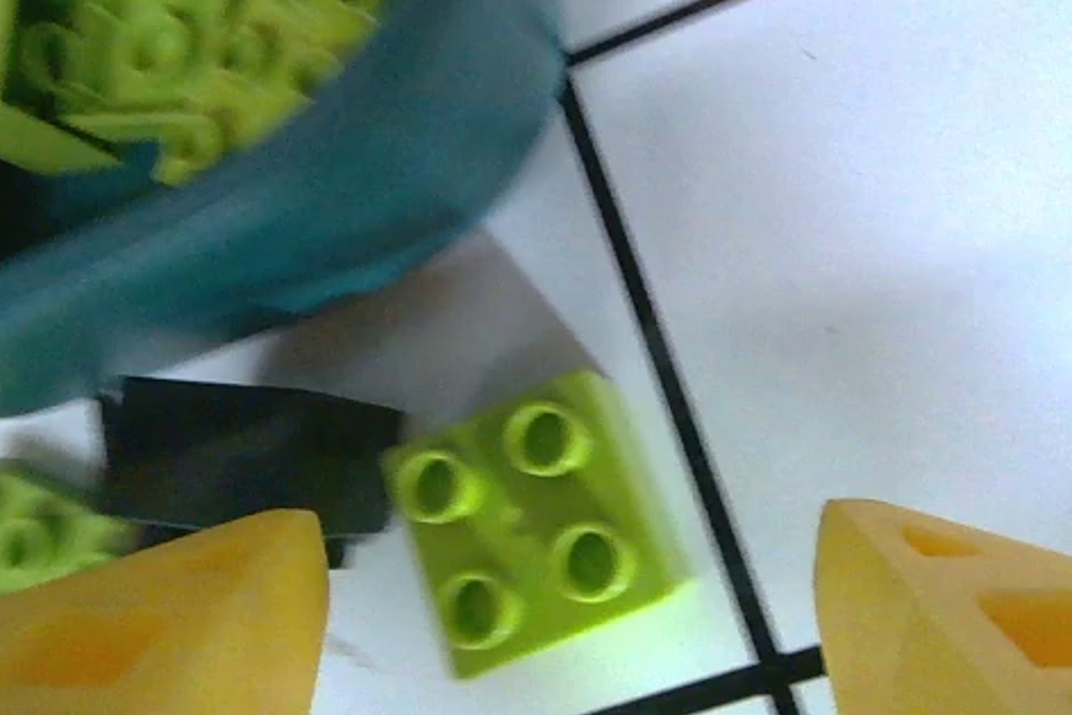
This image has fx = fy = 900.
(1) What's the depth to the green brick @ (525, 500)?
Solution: About 11.7 centimetres.
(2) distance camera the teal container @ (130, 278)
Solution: It's roughly 9.4 centimetres from the lens.
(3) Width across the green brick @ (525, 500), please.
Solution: I'd estimate 3.2 centimetres.
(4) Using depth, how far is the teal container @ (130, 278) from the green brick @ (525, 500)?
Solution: The distance is about 5.6 centimetres.
